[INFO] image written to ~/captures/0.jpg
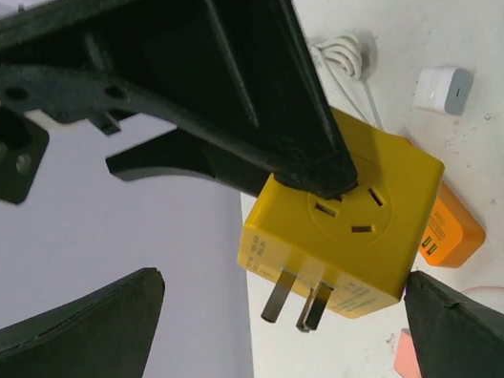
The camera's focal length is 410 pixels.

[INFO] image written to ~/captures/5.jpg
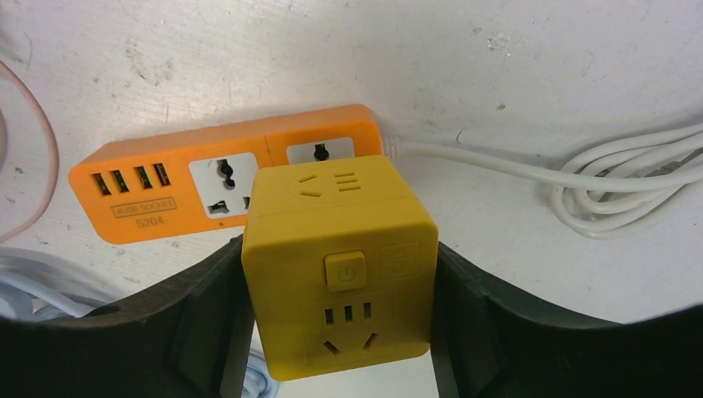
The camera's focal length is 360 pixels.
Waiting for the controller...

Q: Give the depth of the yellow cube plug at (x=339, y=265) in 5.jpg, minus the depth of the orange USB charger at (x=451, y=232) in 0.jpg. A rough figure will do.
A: -257 millimeters
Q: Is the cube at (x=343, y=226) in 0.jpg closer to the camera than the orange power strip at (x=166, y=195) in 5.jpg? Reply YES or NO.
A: YES
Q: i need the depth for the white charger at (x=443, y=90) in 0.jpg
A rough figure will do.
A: 383 millimeters
